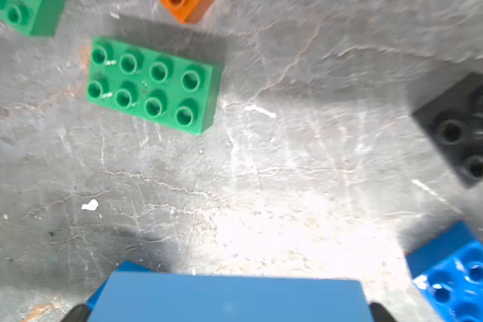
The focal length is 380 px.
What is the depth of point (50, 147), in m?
0.23
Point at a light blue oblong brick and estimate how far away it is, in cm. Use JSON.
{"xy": [230, 308], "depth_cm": 8.5}
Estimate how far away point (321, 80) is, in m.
0.18
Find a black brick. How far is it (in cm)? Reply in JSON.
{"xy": [475, 127], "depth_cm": 15.0}
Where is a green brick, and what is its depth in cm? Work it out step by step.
Position in the image: (154, 86)
Endpoints: (89, 71), (216, 101)
Size in the image = √((216 − 89)² + (101 − 71)²) = 130 px
True size ≈ 6.6 cm
Depth = focal length × true size / size in the image = 380 × 6.6 / 130 = 19.3 cm
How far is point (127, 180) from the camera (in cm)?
21.7
